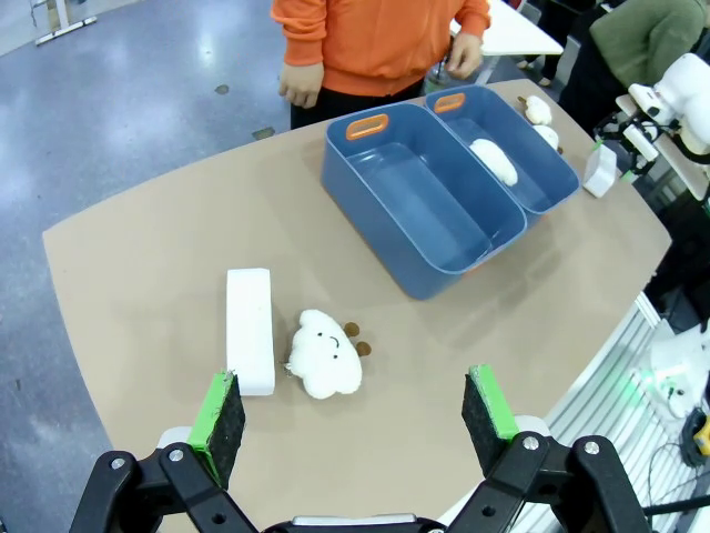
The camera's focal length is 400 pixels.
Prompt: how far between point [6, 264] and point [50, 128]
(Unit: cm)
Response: about 82.5 cm

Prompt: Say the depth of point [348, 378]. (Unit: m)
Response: about 0.437 m

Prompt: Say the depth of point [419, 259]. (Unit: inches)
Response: about 18.7 in

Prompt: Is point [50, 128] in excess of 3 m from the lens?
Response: no

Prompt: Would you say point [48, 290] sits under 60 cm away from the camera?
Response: no

